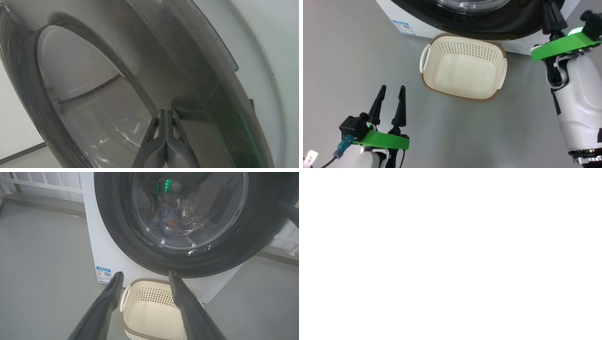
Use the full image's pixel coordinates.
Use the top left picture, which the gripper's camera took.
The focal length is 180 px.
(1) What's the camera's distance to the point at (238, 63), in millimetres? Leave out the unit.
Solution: 132
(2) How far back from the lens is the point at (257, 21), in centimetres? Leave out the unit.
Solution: 10.5
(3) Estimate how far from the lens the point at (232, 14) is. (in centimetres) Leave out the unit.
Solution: 11.3
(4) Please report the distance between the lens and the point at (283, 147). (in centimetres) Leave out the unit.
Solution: 12.9
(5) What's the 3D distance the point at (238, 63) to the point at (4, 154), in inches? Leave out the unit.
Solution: 70.2
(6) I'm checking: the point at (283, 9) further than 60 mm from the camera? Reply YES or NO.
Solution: YES
